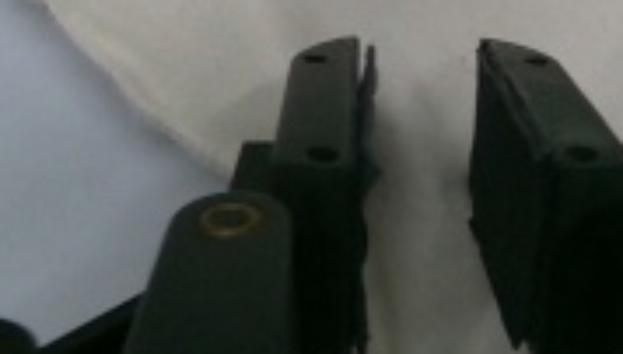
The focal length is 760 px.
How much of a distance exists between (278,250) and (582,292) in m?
0.03

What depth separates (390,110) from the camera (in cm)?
10.8

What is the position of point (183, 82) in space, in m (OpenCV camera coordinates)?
(-0.018, -0.013, 0.106)

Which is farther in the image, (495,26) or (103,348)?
(495,26)

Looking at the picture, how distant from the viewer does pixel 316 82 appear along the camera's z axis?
0.293 feet

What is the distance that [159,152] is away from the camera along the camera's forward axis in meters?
0.11

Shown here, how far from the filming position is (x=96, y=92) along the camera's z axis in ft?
0.38

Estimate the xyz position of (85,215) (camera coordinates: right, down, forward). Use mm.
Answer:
(-32, 5, 111)

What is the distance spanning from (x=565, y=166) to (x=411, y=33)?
0.05 meters

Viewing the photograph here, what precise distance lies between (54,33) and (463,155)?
0.07 metres

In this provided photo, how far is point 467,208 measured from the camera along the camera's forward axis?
10.3 cm

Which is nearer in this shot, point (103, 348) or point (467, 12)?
point (103, 348)

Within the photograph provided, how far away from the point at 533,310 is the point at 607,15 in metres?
0.06

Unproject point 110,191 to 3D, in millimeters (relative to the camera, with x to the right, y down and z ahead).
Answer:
(-29, 2, 112)

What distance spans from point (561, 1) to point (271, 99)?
0.05 metres

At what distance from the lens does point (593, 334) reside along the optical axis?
0.08m

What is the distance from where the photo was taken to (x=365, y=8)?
0.11m

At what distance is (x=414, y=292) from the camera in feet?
0.32

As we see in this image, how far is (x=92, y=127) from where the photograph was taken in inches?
4.51
